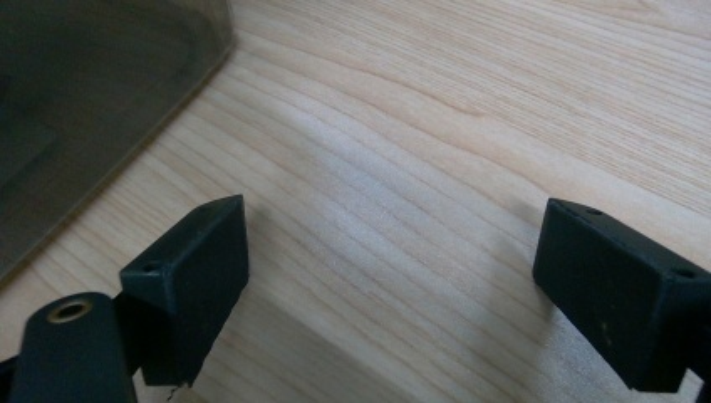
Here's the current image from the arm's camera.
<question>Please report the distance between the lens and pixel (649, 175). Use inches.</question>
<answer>4.5 inches.</answer>
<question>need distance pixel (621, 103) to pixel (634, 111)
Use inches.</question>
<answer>0.2 inches.</answer>
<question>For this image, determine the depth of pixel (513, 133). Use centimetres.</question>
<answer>12.3 centimetres.</answer>
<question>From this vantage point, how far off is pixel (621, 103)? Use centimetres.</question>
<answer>13.0 centimetres.</answer>
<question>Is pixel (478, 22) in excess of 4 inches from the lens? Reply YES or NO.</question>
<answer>YES.</answer>
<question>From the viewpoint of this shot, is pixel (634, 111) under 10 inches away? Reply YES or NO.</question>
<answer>YES.</answer>
